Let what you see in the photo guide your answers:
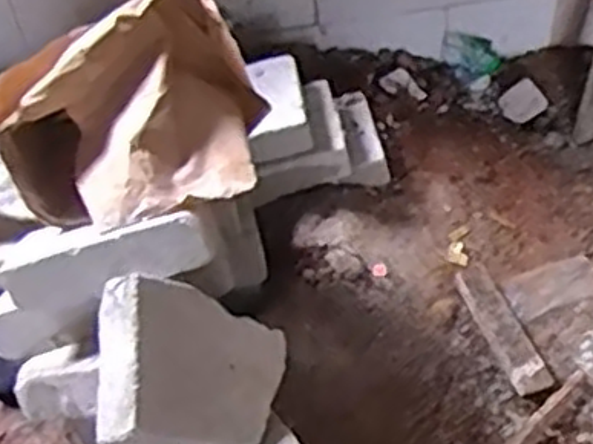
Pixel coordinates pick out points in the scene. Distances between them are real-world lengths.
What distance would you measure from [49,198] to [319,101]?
22.35 inches

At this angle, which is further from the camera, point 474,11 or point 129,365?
point 474,11

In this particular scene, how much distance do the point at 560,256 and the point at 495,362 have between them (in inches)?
11.16

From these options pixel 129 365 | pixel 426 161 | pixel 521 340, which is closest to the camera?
pixel 129 365

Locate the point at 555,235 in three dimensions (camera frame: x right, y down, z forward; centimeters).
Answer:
(49.4, 2.5, 175.2)

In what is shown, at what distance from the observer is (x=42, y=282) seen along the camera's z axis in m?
1.20

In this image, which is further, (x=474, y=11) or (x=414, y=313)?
(x=474, y=11)

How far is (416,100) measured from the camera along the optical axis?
76.08 inches

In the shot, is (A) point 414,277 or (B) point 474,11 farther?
(B) point 474,11

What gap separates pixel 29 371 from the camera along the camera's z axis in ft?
4.10

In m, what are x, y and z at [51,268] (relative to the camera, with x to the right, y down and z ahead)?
(-0.304, 0.058, 1.175)

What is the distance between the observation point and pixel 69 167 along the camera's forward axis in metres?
1.29

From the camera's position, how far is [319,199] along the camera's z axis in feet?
5.53

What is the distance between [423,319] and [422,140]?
1.427ft

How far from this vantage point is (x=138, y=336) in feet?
3.65

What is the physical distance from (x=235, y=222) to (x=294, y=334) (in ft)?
0.69

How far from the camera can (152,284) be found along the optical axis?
1.15 metres

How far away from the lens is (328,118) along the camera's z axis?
1.65m

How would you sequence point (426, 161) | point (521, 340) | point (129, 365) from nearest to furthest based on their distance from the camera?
point (129, 365), point (521, 340), point (426, 161)

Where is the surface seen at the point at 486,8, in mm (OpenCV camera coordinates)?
(401, -451, 1931)

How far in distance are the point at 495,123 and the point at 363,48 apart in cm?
32.1

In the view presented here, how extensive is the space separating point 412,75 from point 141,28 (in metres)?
0.83

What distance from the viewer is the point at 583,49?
6.642 feet
